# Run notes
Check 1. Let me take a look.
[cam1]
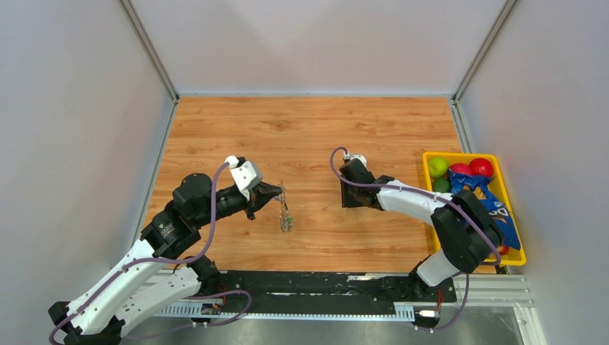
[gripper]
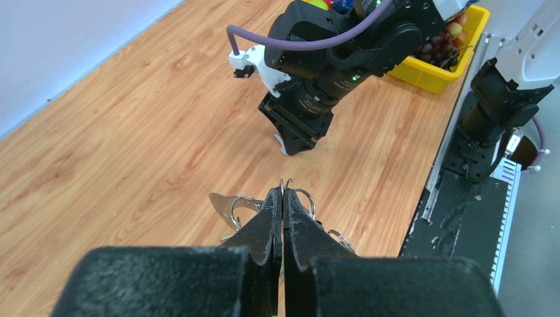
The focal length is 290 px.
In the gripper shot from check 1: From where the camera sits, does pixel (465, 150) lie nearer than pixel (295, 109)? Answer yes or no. No
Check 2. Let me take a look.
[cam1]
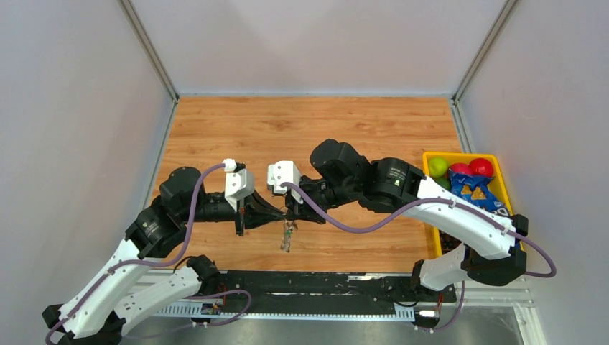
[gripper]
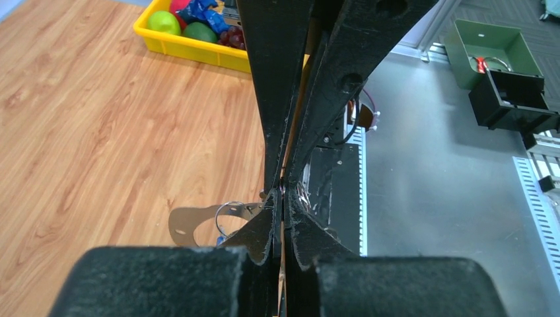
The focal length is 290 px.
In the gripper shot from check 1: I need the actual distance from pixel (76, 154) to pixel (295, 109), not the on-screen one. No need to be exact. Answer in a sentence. Taking depth into account, pixel (76, 154) and pixel (295, 109) are 41cm apart.
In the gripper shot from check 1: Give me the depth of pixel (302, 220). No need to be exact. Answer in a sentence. The camera is separated from pixel (302, 220) by 10cm.
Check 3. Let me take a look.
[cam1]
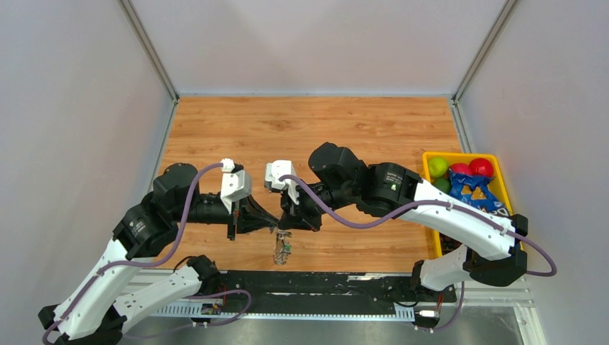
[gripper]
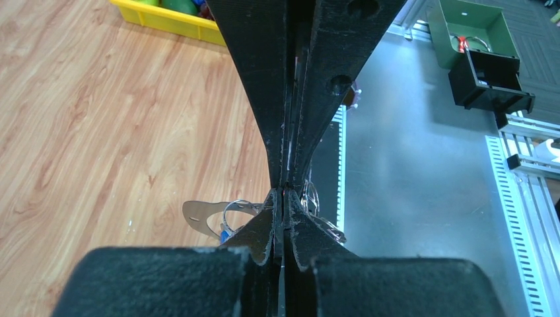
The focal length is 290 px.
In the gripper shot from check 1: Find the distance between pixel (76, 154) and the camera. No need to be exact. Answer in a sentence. The distance between the camera and pixel (76, 154) comes out to 51cm.
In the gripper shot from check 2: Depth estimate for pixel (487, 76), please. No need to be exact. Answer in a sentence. As far as I can tell, pixel (487, 76) is 64cm from the camera.
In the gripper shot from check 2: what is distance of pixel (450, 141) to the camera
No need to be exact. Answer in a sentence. The photo places pixel (450, 141) at a depth of 63cm.
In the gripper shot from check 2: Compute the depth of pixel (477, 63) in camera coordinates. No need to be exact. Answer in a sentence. Measured from the camera, pixel (477, 63) is 77cm away.
